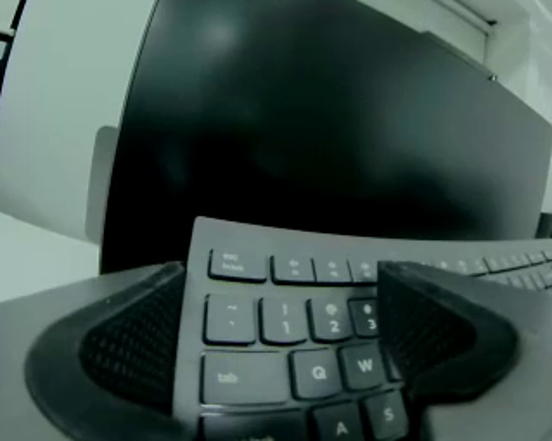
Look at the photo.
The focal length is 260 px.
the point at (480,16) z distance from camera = 70.6 cm
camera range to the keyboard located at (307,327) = 9.3 cm
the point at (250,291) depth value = 9.7 cm
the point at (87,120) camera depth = 64.7 cm
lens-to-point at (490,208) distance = 26.0 cm
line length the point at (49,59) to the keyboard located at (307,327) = 96.9 cm
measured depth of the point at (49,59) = 55.1 cm
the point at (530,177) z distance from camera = 27.6 cm
